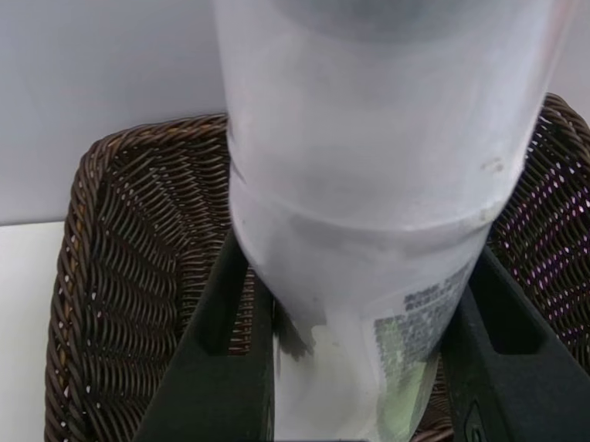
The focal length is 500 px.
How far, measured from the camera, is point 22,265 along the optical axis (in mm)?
384

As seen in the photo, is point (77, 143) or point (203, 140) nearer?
point (203, 140)

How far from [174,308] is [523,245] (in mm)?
241

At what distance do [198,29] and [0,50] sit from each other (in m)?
0.106

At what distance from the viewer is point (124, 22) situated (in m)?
0.255

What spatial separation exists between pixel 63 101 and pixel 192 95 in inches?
3.00

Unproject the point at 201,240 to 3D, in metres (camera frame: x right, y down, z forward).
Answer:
(-0.069, 0.014, 0.372)

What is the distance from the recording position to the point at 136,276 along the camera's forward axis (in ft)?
1.033

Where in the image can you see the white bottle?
(369, 192)

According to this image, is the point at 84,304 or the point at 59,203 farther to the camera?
the point at 59,203

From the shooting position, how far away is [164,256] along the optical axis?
0.353 metres

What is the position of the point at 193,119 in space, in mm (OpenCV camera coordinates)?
(-63, -63, 310)

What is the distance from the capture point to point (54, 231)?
0.398m

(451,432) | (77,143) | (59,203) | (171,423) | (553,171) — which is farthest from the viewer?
(59,203)

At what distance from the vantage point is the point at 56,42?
26.3cm

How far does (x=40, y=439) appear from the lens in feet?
1.041

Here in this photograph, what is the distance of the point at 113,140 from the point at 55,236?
0.440 feet

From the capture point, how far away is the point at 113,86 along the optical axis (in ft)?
0.954
